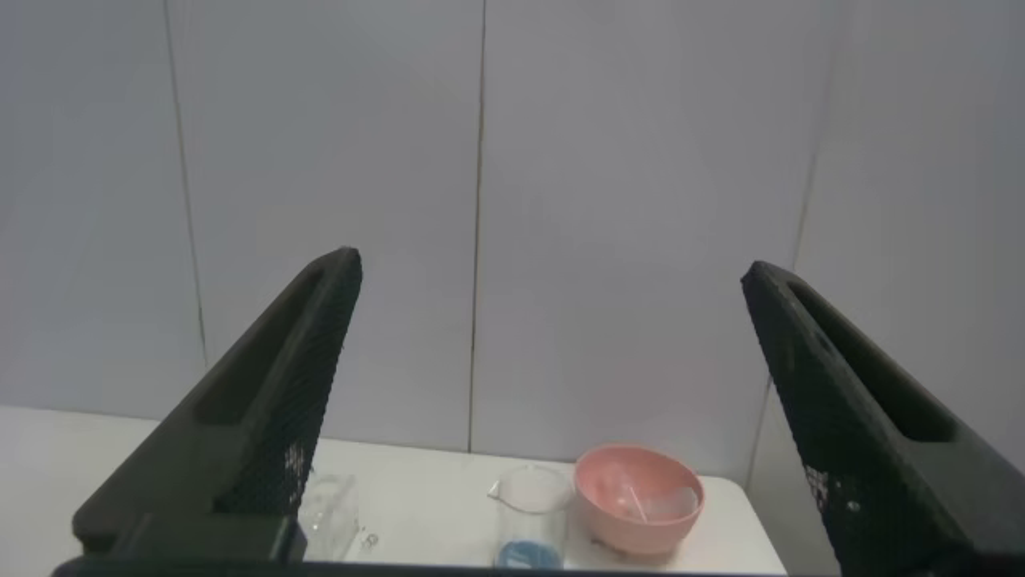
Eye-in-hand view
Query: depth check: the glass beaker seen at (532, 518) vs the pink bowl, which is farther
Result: My answer is the pink bowl.
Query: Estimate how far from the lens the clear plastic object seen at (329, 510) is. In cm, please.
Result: Approximately 57.9 cm.
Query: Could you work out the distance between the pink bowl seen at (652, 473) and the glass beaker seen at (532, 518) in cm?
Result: 18.1 cm or so.
